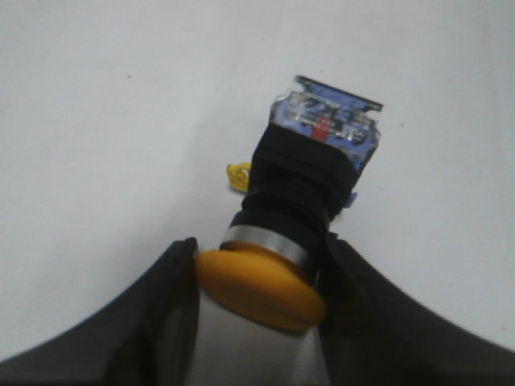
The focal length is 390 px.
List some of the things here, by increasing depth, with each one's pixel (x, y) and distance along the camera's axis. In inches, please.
- yellow plastic object: [261, 285]; 3.9 in
- clear blue plastic object: [341, 120]; 5.1 in
- yellow plastic object: [238, 175]; 5.6 in

